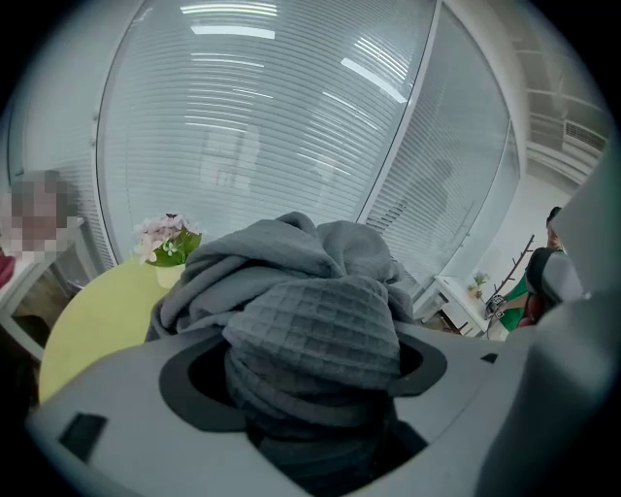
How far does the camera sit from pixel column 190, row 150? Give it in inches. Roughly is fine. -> 13 in, roughly.
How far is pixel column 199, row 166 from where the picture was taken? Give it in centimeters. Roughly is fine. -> Maybe 35 cm.
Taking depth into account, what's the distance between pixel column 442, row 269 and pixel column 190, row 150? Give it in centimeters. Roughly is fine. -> Looks like 173 cm.
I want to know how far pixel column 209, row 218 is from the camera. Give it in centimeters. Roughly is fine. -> It's roughly 45 cm from the lens.
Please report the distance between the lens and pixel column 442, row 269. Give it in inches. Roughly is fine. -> Looks like 40 in.
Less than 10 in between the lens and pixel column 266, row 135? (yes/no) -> No.
